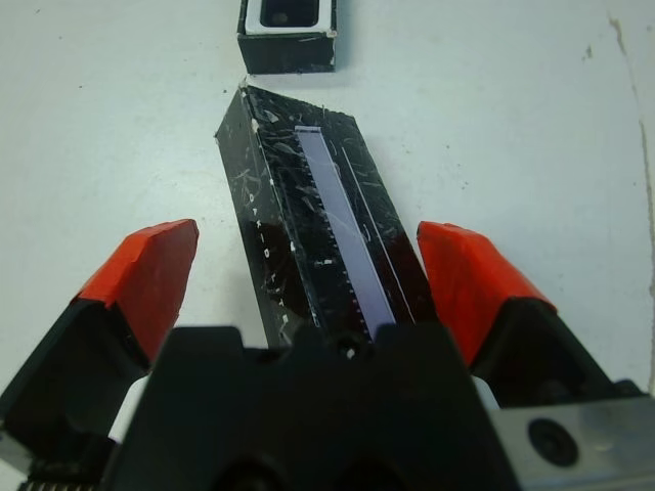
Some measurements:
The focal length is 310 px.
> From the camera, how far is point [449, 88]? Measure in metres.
0.160 m
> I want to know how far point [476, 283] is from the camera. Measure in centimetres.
8.3 cm
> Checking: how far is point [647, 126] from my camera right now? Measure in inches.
5.7 in
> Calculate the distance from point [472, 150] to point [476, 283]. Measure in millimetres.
94 mm
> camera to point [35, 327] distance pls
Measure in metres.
0.138 m
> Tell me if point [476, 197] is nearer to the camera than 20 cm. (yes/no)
Yes
